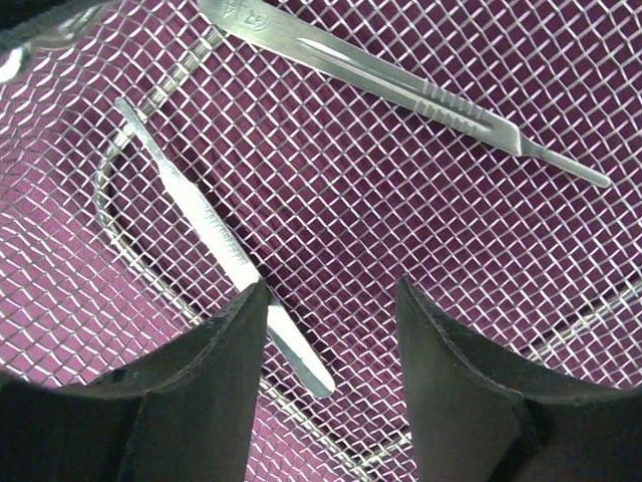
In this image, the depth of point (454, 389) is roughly 7.8 cm.
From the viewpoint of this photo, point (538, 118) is 13.4 cm away.
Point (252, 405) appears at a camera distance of 12.1 cm.
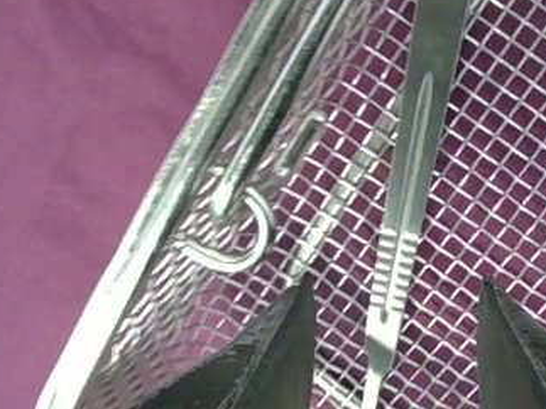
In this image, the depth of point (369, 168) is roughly 18.2 cm.
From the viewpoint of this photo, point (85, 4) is 19.7 cm away.
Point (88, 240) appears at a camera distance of 21.5 cm.
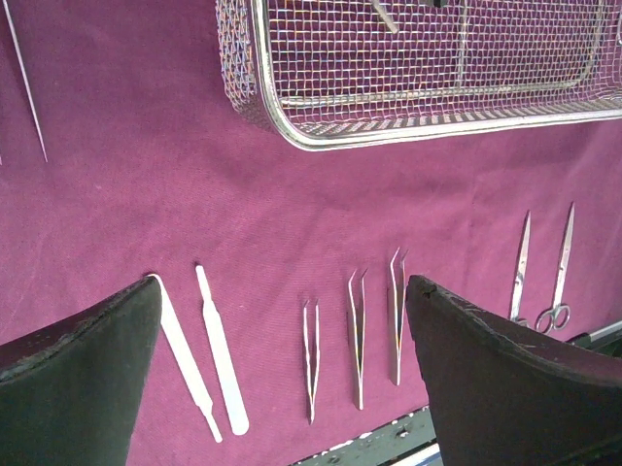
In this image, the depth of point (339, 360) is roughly 30.4 cm.
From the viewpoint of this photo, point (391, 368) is 33.3 cm away.
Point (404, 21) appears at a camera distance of 26.0 cm.
